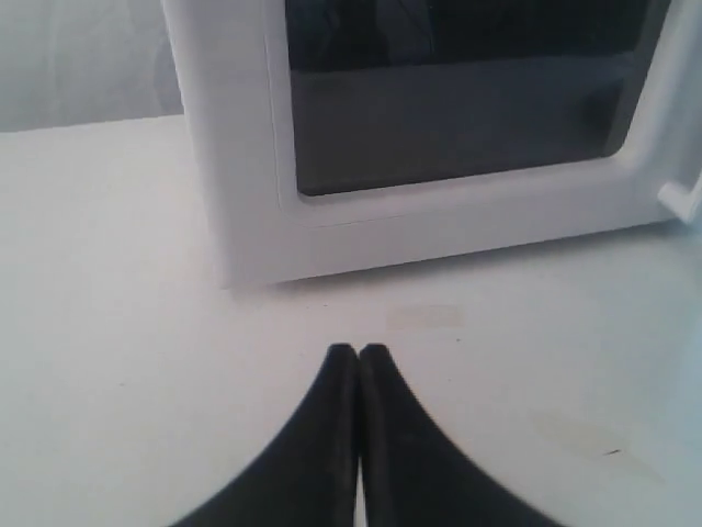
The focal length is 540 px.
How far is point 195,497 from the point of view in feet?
0.82

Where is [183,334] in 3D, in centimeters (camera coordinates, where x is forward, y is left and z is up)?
(34.4, 10.5, -6.0)

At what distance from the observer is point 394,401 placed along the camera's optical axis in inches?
3.55

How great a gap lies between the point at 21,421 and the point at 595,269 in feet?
1.30

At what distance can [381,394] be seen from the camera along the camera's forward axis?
92 mm

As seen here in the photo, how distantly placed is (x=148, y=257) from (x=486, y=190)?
25.7cm

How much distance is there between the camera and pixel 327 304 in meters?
0.38

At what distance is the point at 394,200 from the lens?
0.35 meters

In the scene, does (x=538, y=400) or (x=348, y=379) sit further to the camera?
(x=538, y=400)

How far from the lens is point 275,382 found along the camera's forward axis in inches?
12.33

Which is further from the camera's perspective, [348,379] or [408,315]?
[408,315]

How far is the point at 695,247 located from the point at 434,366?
11.24 inches

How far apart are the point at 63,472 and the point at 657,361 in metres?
0.34

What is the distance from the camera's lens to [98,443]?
273 mm

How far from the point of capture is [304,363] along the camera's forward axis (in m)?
0.33

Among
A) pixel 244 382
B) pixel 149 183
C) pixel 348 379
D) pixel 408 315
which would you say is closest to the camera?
pixel 348 379

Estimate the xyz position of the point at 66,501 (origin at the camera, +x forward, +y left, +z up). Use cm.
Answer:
(24.5, 12.7, -11.8)

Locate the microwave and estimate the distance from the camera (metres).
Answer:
(241,166), 0.286 metres
